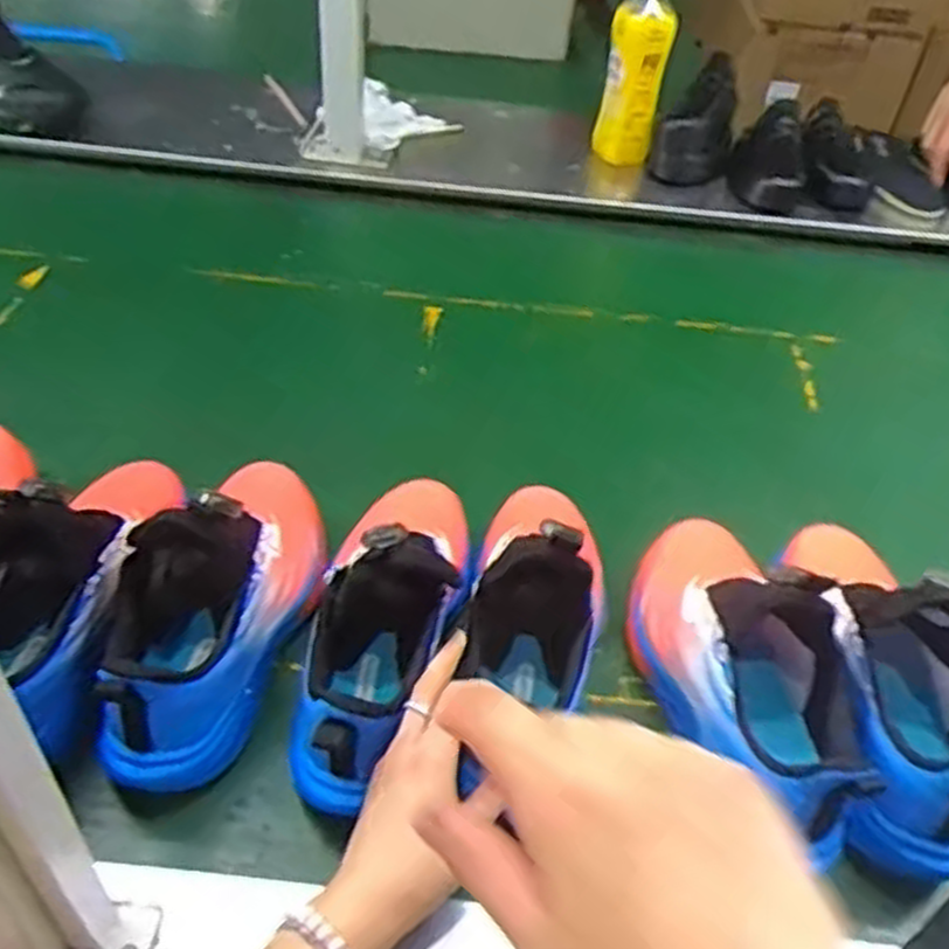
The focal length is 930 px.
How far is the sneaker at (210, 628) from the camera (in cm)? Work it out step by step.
Edges: (273, 462), (126, 790)
Physical span across the view ~ 22.6 cm
Span in pixels = sqrt((273 - 126)**2 + (790 - 462)**2) = 359 px
Distance = focal length * physical span / span in pixels = 930 * 22.6 / 359 = 58.5 cm
